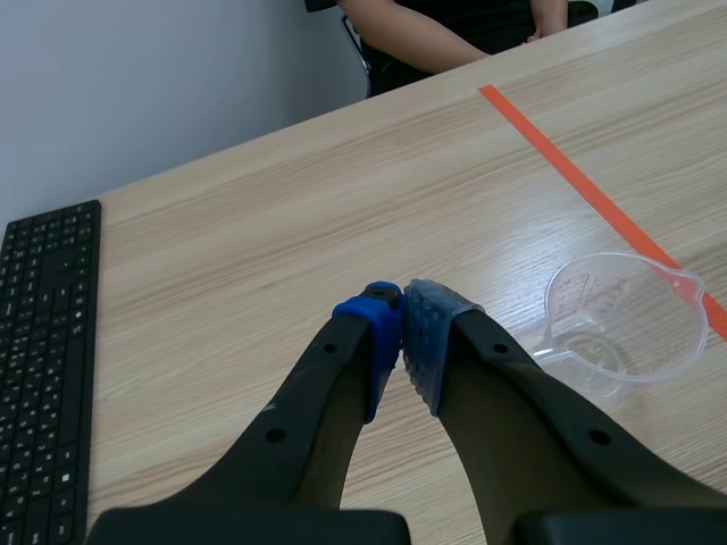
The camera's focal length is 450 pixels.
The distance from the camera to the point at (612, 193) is 45.0 centimeters.
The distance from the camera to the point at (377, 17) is 81.8 centimeters.
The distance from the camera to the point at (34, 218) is 55.8 centimeters.
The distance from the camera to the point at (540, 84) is 57.5 centimeters.
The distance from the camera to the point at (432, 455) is 33.2 centimeters.
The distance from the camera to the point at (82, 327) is 44.8 centimeters.
